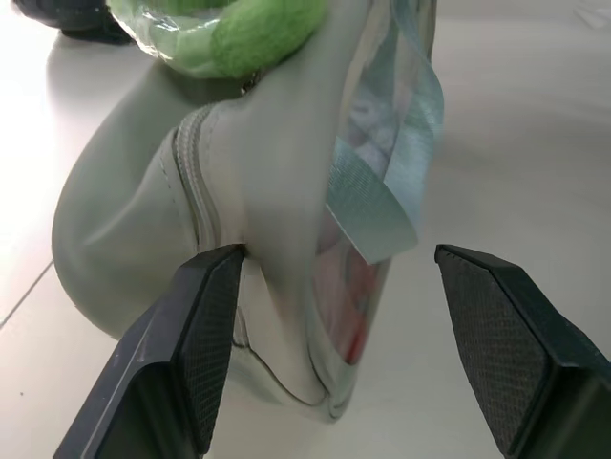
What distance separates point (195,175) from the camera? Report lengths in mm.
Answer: 97
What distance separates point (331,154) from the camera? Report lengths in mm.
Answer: 93
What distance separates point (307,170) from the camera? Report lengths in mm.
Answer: 90
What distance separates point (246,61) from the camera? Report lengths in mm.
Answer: 98
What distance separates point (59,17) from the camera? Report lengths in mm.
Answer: 357
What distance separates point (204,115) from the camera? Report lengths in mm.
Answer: 97
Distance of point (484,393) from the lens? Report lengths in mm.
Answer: 78
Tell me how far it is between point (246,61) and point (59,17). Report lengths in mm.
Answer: 375
